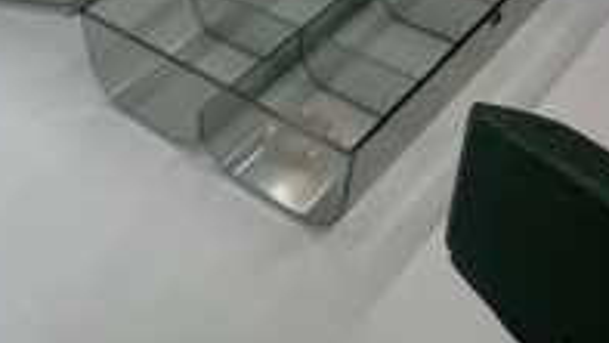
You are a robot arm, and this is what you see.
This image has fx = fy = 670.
How far is the spot at pixel x=7, y=261 located from the spot at pixel x=171, y=75, in cm? Roughly is fine. -> 9
Going by depth from the camera, is the spot at pixel x=591, y=190 the nearer one relative to the spot at pixel x=171, y=75? True or false? -> true
Compute the depth of the spot at pixel x=295, y=248 in camera coordinates. I need it in cm. Roughly is fine. -> 23
i need the depth for the spot at pixel x=7, y=261
I need it in cm. Roughly is fine. -> 22
What is the distance between the camera and the spot at pixel x=94, y=319, in cm? Roughly is fine. -> 21
